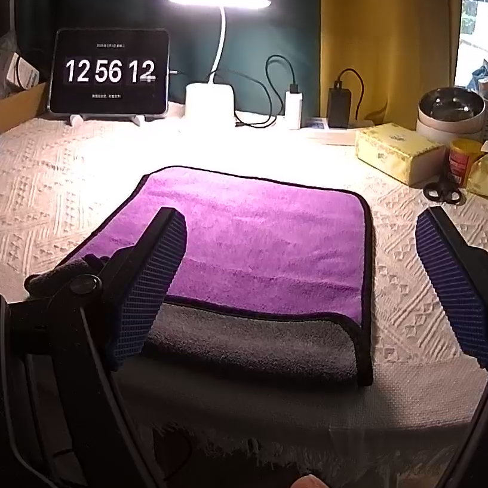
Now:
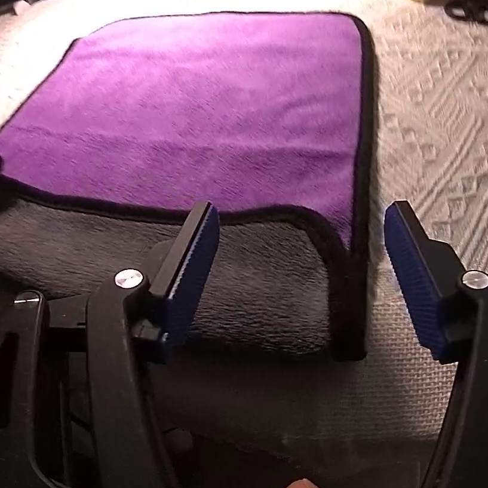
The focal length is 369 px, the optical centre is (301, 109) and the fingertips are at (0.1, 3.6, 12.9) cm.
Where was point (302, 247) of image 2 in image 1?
[338, 332]
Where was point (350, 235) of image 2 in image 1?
[361, 329]
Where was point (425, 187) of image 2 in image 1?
[401, 308]
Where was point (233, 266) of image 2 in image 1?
[300, 341]
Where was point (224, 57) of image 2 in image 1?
[272, 217]
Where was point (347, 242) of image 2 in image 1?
[361, 332]
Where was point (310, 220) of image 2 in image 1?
[342, 320]
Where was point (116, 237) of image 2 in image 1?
[221, 324]
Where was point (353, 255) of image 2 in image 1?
[364, 338]
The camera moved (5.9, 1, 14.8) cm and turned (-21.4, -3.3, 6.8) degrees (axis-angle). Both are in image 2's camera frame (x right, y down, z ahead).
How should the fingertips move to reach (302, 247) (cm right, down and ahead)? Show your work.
In image 1: (338, 332)
Lens distortion: too large to triangulate
Depth by eye ≈ 14.5 cm
Right of the camera ≈ 0.0 cm
Down from the camera ≈ 5.7 cm
From the fingertips = (right, down, depth) - fingertips = (0.0, 5.7, 14.5) - (0.1, 3.6, 12.9) = (-0.1, 2.1, 1.6) cm
Would closing now pinch that exact spot? no
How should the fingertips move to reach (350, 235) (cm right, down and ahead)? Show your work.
In image 1: (361, 329)
Lens distortion: too large to triangulate
Depth by eye ≈ 16.0 cm
Right of the camera ≈ 2.2 cm
Down from the camera ≈ 5.7 cm
From the fingertips = (right, down, depth) - fingertips = (2.2, 5.7, 16.0) - (0.1, 3.6, 12.9) = (2.1, 2.1, 3.1) cm
Would closing now pinch that exact spot? no
